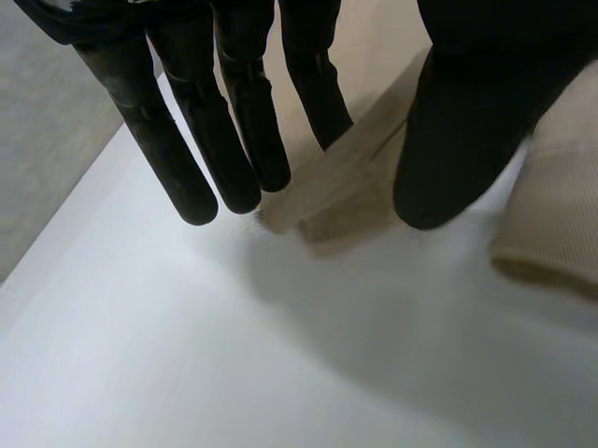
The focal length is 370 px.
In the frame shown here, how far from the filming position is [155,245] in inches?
10.27

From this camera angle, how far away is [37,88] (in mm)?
467

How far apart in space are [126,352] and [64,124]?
417 mm

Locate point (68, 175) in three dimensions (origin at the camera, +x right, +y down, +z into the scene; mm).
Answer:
(-322, -71, 507)

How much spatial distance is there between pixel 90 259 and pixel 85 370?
0.127 m

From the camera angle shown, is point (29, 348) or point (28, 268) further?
point (28, 268)

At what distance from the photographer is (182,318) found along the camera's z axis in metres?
0.194

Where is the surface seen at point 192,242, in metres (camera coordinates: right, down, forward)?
(-0.068, 0.010, 0.231)

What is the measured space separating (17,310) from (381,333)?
411 millimetres

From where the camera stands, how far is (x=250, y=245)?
7.64 inches

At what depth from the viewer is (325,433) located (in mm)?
116

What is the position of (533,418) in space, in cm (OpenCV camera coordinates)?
(5.9, 4.8, 9.1)

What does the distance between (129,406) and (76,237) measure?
264 mm

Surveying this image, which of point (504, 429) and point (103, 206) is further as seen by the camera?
point (103, 206)

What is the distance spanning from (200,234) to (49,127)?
0.394m

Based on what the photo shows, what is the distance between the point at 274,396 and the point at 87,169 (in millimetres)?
505

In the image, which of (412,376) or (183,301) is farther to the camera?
(183,301)

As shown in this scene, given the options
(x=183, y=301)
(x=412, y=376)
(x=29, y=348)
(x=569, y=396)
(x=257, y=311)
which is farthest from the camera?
(x=29, y=348)

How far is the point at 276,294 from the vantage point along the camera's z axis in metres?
0.164

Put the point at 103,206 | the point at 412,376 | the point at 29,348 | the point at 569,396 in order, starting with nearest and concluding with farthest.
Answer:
the point at 569,396
the point at 412,376
the point at 29,348
the point at 103,206

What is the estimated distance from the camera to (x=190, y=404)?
0.518 ft

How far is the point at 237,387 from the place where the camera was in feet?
0.483

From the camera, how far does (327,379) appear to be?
127mm
